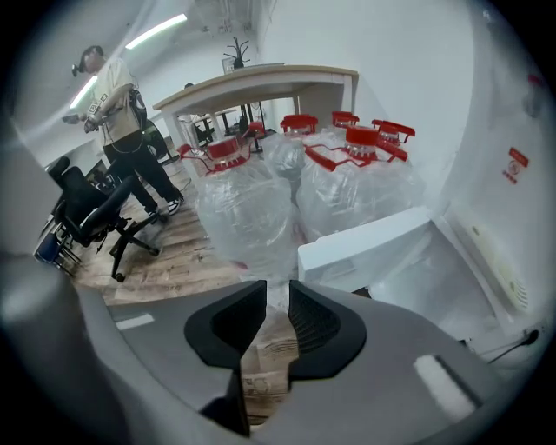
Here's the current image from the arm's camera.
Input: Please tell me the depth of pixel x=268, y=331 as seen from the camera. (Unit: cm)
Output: Roughly 39 centimeters.
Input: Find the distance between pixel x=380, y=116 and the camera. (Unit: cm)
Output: 39 centimeters from the camera.
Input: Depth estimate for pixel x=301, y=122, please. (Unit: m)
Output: 0.32 meters or so.
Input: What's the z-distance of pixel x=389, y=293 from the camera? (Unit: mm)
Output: Estimated at 284 millimeters.
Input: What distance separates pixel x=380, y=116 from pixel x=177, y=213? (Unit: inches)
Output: About 61 inches, straight-line.
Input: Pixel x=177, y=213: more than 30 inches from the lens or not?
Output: yes
